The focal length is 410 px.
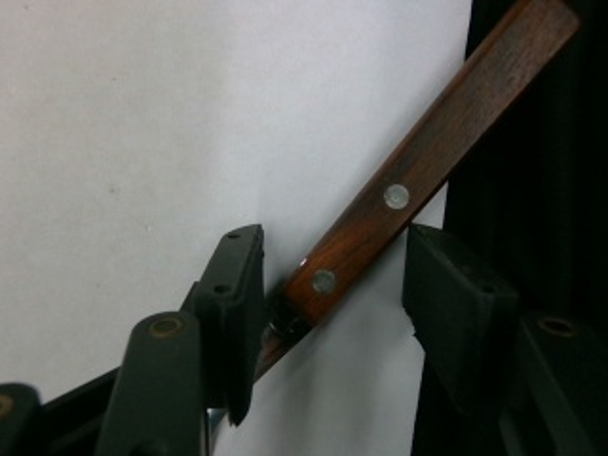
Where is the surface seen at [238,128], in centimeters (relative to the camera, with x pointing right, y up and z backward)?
(-1.7, 2.6, -10.8)

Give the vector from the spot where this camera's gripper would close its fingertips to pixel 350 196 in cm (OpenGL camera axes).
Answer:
(0.3, 1.5, 0.4)

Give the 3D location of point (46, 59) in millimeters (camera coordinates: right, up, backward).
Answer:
(-68, 45, -108)

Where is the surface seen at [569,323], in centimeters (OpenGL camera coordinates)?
(4.1, -1.5, -6.4)

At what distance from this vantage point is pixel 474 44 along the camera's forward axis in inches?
4.23

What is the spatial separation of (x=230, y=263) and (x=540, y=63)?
0.08 m

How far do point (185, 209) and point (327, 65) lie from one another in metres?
0.05

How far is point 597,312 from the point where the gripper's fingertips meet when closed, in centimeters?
9.8

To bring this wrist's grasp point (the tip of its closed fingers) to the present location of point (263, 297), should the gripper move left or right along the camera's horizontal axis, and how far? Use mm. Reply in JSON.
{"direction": "left", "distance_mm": 19}

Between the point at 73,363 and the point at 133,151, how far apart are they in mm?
60

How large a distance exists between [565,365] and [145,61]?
0.368ft

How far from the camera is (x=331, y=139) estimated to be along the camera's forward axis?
0.354 feet

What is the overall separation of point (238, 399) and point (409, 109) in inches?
3.20

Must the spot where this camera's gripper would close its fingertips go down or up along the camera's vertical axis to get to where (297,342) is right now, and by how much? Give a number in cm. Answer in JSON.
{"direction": "down", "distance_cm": 2.2}

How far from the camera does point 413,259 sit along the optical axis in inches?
3.58

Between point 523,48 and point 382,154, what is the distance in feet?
0.13

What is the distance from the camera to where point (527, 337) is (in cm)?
6.2

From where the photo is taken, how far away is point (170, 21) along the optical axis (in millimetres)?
107

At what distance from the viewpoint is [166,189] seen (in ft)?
0.36

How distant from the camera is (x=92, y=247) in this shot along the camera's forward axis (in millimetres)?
109

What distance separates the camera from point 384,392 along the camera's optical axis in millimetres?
110

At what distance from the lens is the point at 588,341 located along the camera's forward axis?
0.199 ft
